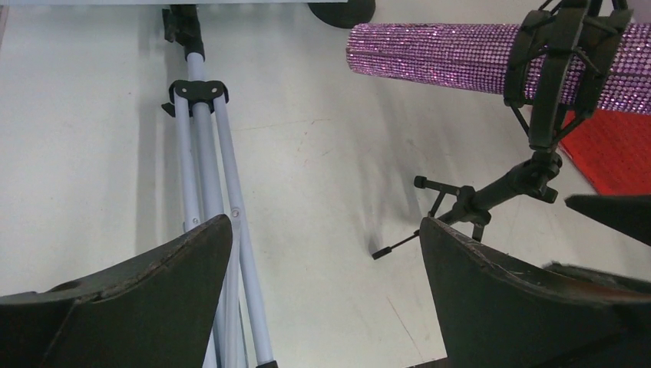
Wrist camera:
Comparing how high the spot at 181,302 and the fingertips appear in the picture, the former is lower.
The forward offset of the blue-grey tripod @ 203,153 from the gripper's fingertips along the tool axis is 162 mm.
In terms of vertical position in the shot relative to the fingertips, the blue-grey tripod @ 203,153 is further up.
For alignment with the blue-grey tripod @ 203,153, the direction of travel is left.
